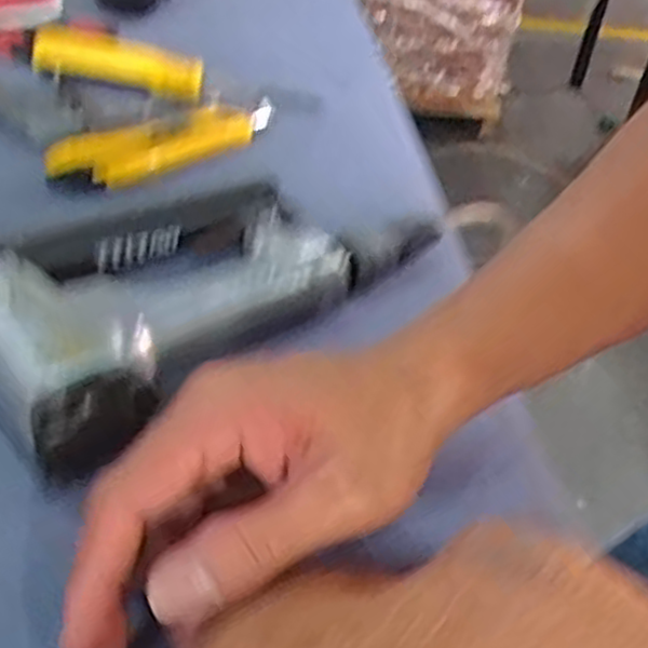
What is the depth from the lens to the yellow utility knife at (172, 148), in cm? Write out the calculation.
Opposite edges: (45, 174), (268, 123)
Actual size parallel to the image plane ~ 14.3 cm
Size in the image = sqrt((268 - 45)**2 + (174 - 123)**2) = 229 px
Focal length ~ 830 px
Distance from the camera = focal length * actual size / size in the image = 830 * 14.3 / 229 = 51.8 cm
